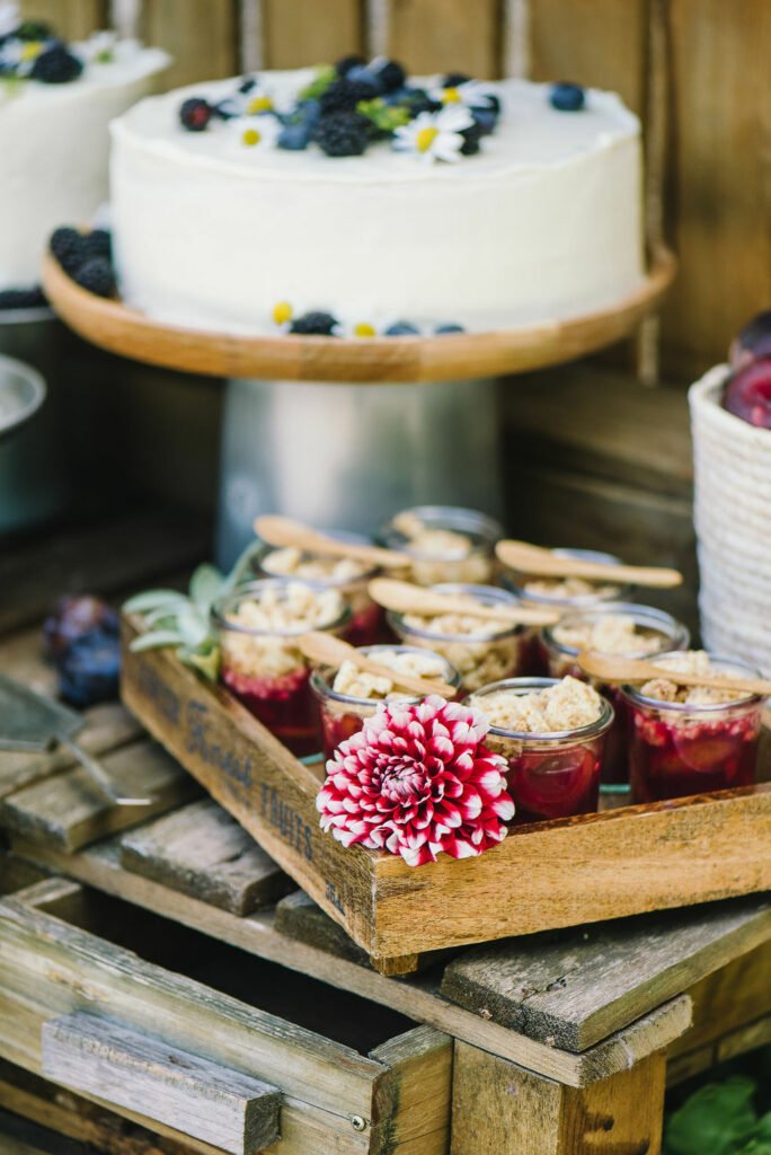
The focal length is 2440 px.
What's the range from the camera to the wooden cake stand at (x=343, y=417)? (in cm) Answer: 124.8 centimeters.
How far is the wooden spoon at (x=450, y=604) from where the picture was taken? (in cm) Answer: 109.6 centimeters.
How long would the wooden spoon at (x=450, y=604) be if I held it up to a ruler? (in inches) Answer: 3.4 inches.
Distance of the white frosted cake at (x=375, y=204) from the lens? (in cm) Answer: 113.8 centimeters.
